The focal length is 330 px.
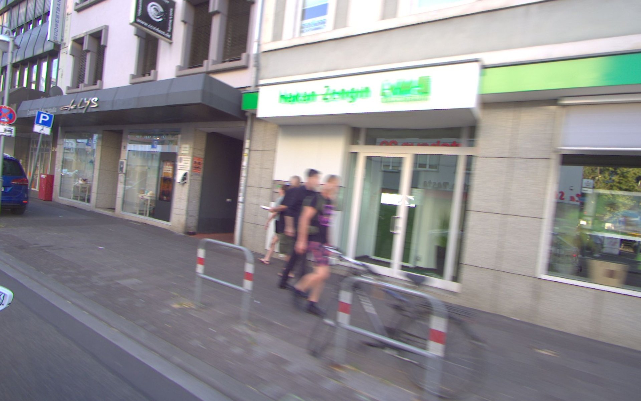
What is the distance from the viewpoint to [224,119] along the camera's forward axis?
8625 millimetres

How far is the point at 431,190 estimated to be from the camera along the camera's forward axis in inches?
305

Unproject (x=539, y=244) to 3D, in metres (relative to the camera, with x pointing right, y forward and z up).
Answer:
(3.27, 4.96, -0.51)

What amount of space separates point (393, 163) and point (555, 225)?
3680mm

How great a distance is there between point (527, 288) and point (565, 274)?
1.35 meters

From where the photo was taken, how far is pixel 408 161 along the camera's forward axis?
21.0 feet

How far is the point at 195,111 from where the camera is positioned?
789 cm

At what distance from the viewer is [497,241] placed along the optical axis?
5269mm

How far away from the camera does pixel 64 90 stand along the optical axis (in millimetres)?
14451

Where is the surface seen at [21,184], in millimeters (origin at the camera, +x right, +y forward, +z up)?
(-8634, 9479, 680)

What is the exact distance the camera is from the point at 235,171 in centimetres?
1087

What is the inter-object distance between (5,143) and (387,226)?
2334 cm

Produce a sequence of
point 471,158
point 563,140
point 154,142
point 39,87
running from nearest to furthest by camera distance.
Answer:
point 563,140 < point 471,158 < point 154,142 < point 39,87

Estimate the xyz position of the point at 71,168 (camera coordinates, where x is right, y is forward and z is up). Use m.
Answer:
(-10.95, 14.39, 1.71)

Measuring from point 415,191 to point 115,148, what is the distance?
11.8 meters

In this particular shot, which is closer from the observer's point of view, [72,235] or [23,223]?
[72,235]

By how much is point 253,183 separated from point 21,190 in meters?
7.10

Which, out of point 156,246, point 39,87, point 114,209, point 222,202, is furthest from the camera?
point 39,87

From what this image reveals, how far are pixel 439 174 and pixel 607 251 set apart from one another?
7243 millimetres

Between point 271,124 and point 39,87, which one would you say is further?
point 39,87

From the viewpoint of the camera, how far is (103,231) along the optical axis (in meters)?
8.82

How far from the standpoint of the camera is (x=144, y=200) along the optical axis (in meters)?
11.9
